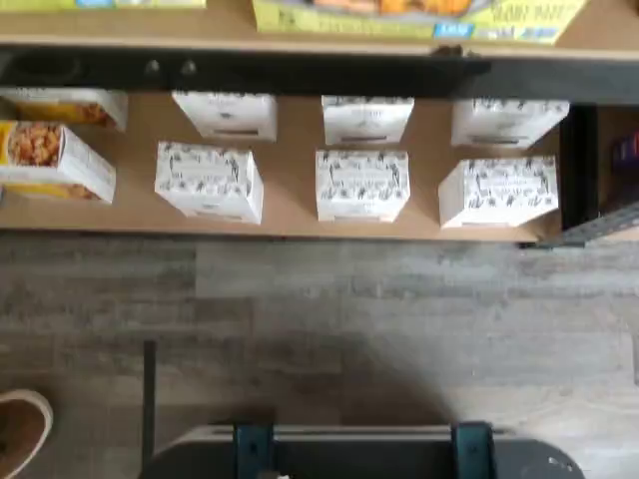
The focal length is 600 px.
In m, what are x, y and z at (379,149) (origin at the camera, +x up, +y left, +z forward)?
(0.161, -0.083, 0.957)

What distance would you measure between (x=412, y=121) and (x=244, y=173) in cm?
32.4

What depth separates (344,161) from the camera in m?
0.782

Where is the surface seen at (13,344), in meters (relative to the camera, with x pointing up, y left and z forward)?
(-0.158, 0.526, 1.014)

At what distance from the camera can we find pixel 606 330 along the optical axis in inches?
39.75

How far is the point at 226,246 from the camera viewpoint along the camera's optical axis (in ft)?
3.390

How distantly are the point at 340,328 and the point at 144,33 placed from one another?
0.748m

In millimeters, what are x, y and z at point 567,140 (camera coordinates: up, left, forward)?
(171, -373, 942)

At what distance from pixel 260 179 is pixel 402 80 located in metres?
0.576

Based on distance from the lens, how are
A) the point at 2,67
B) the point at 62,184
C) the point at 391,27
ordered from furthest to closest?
1. the point at 62,184
2. the point at 2,67
3. the point at 391,27

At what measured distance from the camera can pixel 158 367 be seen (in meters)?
1.008

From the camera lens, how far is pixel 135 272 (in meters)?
1.028

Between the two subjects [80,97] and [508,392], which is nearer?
[80,97]

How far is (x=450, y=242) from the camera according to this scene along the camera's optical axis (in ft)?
3.367

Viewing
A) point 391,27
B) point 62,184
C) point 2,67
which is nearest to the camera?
point 391,27

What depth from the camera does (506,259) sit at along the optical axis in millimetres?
1023

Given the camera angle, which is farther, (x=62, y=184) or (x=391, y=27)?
(x=62, y=184)

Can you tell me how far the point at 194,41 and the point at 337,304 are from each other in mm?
735

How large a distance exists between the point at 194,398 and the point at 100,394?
0.155m

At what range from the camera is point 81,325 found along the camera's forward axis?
3.337 feet

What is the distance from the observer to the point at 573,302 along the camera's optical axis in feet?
3.330

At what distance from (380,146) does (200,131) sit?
0.285 metres

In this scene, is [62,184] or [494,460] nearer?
[494,460]
